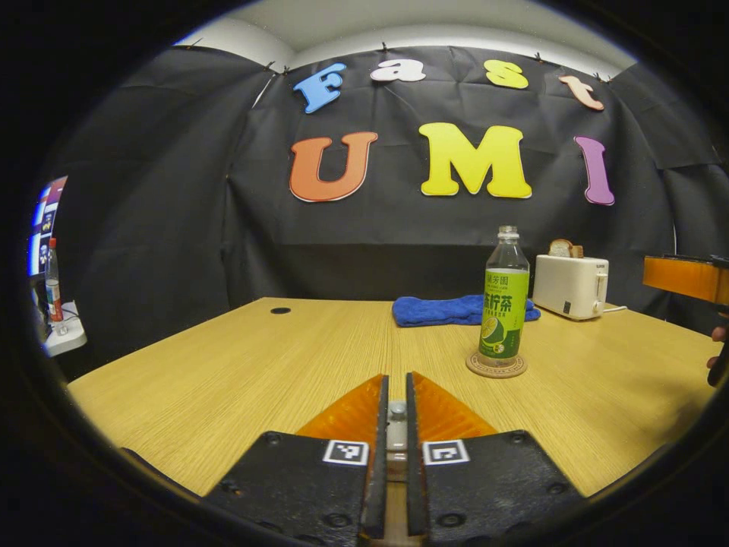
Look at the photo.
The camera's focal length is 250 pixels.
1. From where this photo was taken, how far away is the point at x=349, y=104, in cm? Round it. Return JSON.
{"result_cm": 71}
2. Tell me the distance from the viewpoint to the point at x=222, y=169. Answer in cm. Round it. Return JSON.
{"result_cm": 72}
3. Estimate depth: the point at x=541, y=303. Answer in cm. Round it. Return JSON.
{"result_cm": 49}
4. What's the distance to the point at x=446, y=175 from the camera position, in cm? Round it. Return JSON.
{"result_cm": 62}
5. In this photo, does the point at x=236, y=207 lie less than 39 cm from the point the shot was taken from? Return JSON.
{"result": false}
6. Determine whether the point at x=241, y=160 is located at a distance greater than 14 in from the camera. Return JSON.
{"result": true}
